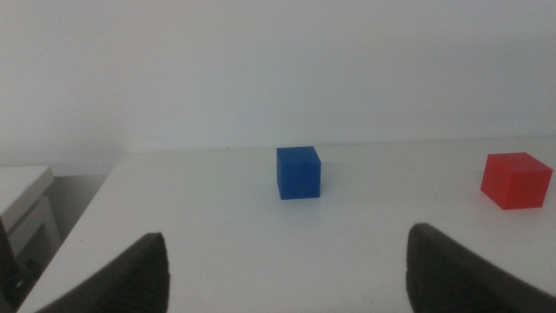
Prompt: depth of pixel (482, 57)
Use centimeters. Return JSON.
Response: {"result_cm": 61.5}

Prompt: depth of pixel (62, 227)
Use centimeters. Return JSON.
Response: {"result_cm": 71.3}

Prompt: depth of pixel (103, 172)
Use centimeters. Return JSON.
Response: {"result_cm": 67.0}

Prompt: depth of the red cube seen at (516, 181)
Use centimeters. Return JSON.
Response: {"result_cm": 45.3}

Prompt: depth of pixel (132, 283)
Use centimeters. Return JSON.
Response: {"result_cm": 9.2}

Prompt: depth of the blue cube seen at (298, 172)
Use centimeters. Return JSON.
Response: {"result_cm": 48.8}

